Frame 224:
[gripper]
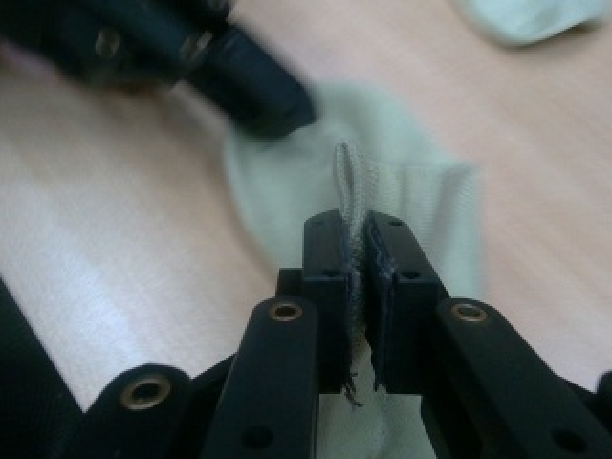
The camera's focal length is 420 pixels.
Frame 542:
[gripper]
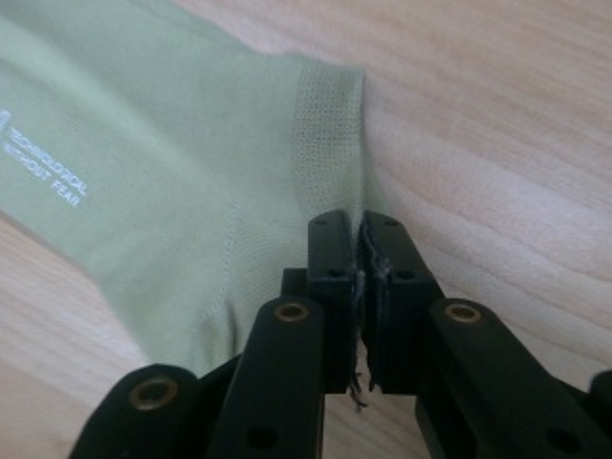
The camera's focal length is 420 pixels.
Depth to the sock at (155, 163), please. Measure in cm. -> 10.8
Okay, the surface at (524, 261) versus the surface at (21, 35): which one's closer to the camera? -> surface at (524, 261)
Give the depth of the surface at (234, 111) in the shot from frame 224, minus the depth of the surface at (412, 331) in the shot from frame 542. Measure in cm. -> 5.6
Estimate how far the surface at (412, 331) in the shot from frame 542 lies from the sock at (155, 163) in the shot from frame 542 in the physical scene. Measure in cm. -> 7.6
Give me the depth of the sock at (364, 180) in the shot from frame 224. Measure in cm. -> 11.6
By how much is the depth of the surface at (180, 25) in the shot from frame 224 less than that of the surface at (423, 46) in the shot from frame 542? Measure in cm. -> 2.0
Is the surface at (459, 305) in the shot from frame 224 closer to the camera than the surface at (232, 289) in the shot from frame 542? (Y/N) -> Y.
